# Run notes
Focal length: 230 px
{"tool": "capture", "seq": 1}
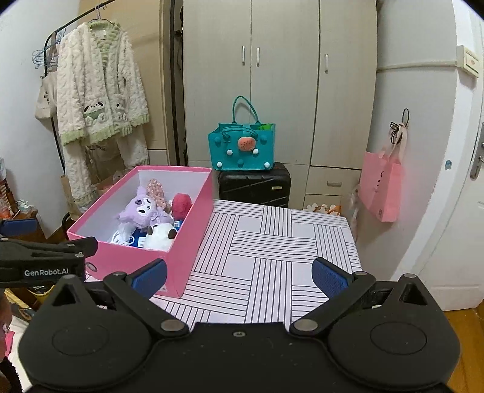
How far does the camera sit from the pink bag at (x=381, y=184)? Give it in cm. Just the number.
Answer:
84.0
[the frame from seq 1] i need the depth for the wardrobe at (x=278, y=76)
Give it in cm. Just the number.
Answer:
96.1
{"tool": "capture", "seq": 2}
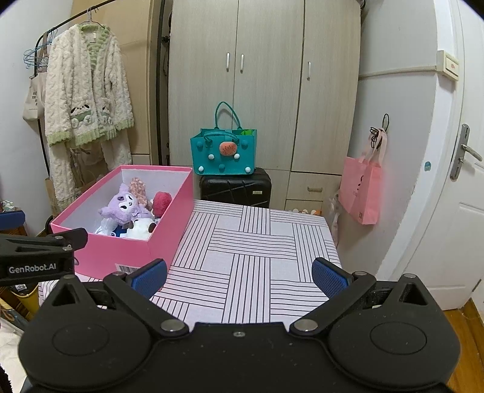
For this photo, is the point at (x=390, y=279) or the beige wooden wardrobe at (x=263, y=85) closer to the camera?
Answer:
point at (x=390, y=279)
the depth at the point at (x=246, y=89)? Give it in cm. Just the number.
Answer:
102.9
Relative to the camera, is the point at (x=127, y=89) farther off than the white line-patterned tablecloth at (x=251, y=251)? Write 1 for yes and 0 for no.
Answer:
1
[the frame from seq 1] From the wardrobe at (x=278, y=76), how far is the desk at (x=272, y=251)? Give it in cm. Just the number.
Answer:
91.6
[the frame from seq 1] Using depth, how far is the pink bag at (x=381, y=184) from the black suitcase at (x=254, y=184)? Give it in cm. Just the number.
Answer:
58.8
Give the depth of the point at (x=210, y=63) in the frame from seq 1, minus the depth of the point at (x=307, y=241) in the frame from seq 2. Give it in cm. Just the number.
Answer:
46.2
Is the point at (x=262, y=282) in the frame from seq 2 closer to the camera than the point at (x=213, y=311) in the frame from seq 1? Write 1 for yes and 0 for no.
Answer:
0
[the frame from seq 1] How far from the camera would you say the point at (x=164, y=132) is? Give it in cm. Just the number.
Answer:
126.0
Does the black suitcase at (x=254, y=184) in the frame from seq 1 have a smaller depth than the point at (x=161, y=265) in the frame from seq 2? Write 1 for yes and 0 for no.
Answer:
0
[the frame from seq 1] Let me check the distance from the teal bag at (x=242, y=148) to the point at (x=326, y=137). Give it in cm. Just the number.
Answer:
49.7
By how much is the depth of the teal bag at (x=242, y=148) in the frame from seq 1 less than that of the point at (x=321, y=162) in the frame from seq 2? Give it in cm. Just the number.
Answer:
26.7
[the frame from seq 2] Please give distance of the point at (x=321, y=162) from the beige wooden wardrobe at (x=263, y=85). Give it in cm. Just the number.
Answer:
54.7
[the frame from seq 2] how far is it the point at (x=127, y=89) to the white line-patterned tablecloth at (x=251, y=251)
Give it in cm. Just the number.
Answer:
113.5
